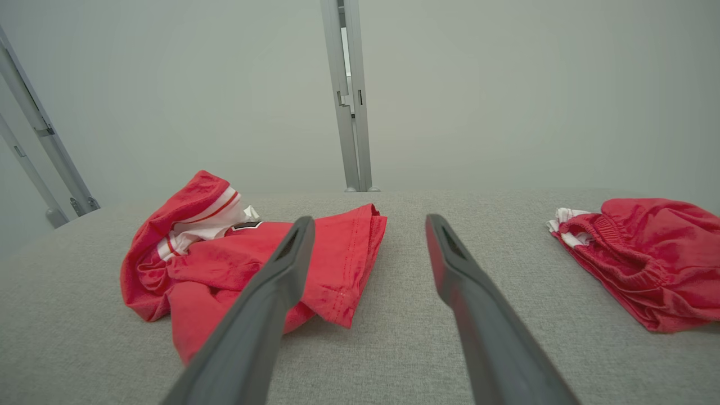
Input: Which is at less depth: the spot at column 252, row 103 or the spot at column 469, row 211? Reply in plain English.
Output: Measured from the camera, the closer of the spot at column 252, row 103 and the spot at column 469, row 211 is the spot at column 469, row 211.
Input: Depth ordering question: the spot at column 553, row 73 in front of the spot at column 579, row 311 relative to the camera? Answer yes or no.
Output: no
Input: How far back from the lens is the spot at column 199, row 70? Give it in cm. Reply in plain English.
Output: The estimated depth of the spot at column 199, row 70 from the camera is 72.1 cm.
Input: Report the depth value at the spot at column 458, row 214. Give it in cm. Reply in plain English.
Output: The spot at column 458, row 214 is at a depth of 37.9 cm.
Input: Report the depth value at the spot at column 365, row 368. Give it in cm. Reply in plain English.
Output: The spot at column 365, row 368 sits 20.5 cm from the camera.
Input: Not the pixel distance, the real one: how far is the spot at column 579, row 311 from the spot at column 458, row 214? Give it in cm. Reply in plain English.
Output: The direct distance between the spot at column 579, row 311 and the spot at column 458, row 214 works out to 17.6 cm.
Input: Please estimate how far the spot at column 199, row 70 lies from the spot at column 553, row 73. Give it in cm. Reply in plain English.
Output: The distance of the spot at column 199, row 70 from the spot at column 553, row 73 is about 85.9 cm.
